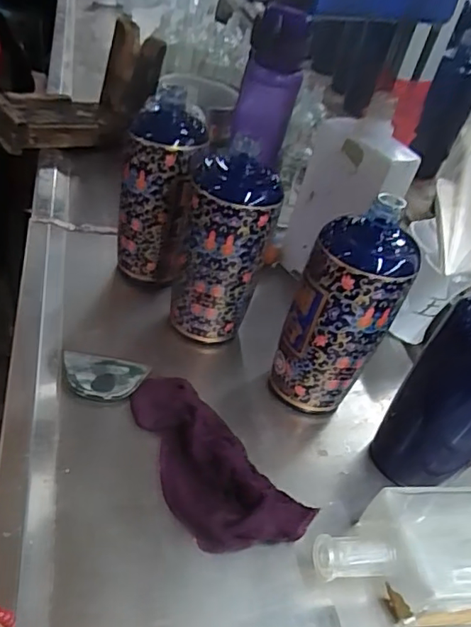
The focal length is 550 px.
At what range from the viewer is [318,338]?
47.1cm

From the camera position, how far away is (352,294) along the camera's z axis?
0.442 metres

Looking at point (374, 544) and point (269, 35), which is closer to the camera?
point (374, 544)

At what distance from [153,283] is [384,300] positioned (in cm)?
27.4

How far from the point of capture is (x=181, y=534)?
378mm

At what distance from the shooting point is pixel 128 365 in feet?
1.645

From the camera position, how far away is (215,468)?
418 millimetres

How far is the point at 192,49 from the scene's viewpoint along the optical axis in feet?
3.505

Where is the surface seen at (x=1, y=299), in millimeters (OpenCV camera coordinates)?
(-575, -28, 1314)

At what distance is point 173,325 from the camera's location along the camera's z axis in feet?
1.864

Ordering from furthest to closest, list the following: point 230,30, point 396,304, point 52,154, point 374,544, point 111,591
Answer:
point 230,30, point 52,154, point 396,304, point 374,544, point 111,591

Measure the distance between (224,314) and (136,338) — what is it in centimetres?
8.9

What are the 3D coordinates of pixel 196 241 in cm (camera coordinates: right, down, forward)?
(-3.8, -5.9, 50.7)

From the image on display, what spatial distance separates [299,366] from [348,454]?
0.091 m

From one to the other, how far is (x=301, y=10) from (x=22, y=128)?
0.382 meters

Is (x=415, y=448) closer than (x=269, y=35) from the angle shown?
Yes

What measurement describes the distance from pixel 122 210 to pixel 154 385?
20.6cm

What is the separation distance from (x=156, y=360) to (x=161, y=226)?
0.144 meters

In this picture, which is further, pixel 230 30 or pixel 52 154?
pixel 230 30

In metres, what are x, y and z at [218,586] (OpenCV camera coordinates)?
(-0.012, 0.191, 0.353)

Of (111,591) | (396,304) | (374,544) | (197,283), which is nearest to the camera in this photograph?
(111,591)

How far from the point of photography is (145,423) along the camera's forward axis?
1.499ft

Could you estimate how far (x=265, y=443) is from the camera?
47.6cm
